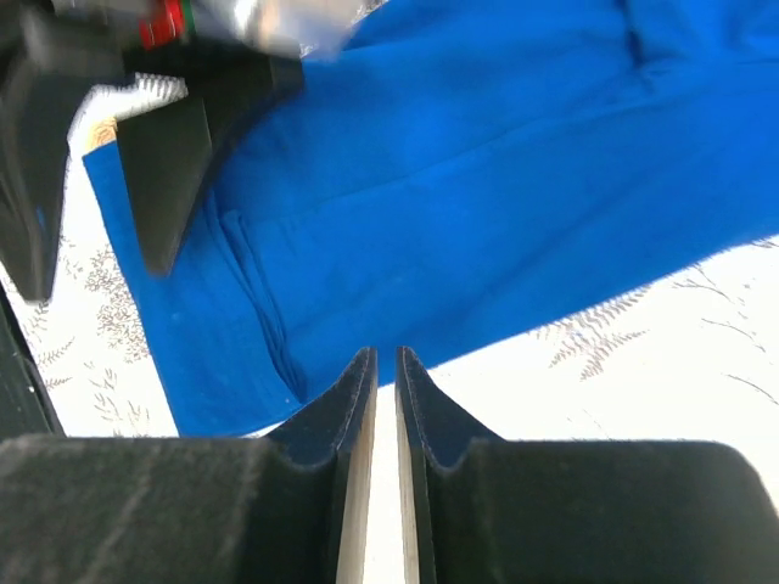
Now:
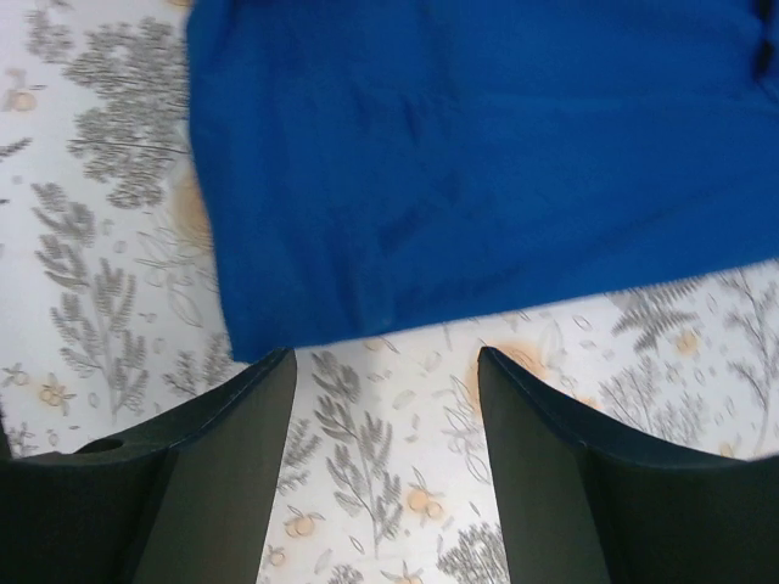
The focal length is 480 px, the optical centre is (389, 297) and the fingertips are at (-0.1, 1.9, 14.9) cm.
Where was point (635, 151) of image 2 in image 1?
[514, 188]
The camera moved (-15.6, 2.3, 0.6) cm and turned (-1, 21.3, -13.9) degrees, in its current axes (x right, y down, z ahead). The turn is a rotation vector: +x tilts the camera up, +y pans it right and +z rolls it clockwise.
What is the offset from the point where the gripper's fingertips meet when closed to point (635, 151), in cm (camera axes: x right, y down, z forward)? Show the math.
Same point in image 1: (514, 188)
Lens distortion: small
Corrected for the turn = (514, 188) rotated by (1, -21.3, 13.9) degrees = (357, 194)
Shift in x = 357 - 635 = -278 px
Pixels from centre = 357 - 389 = -32 px
Depth = (focal length · move right - pixels from centre · move ahead) / shift = (480 · (-15.6) - (-32) · 0.6) / (-278) = (-7488 - (-19.2)) / (-278) = -7468.8 / (-278) = 26.9 cm
Right of the camera ≈ 14.0 cm
Down from the camera ≈ -8.3 cm
From the fingertips = (right, down, depth) - fingertips = (14.0, -8.3, 26.9) - (-0.1, 1.9, 14.9) = (14.1, -10.2, 12.0) cm
If I closed now, would that point be between the fingertips? no
